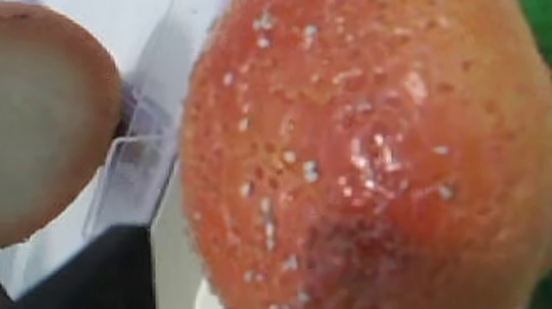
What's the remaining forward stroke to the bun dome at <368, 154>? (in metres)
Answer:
around 0.007 metres
